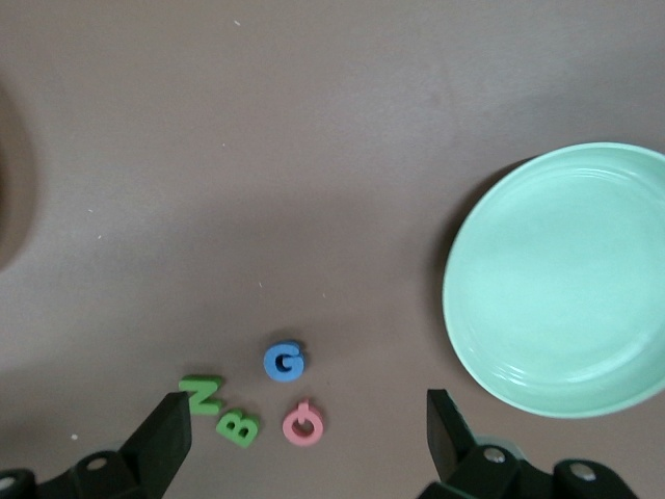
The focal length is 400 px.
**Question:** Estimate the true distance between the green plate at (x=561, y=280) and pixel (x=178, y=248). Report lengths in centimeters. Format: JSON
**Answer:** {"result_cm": 29.0}

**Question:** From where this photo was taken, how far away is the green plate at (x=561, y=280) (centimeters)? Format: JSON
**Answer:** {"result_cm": 30.1}

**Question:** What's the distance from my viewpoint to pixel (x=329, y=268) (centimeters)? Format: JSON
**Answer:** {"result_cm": 30.4}

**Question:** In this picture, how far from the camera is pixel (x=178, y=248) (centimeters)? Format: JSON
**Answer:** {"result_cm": 30.3}

